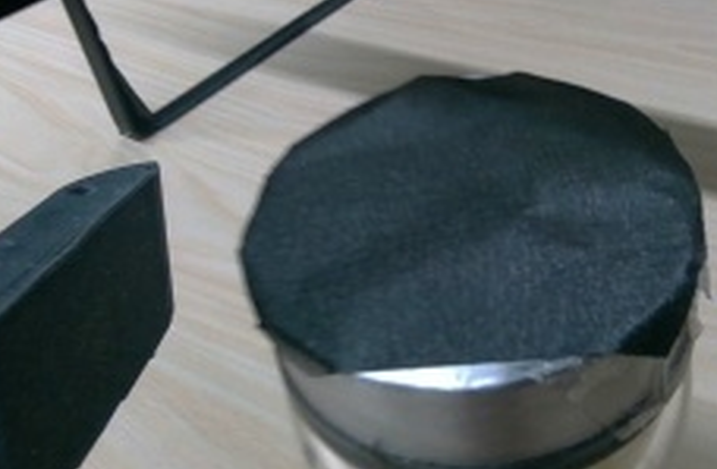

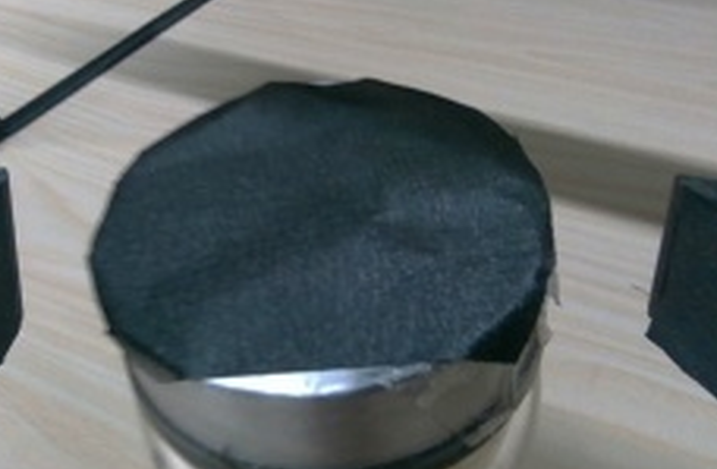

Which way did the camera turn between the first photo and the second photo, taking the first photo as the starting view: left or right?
Right.

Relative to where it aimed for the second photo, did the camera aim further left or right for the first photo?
Left.

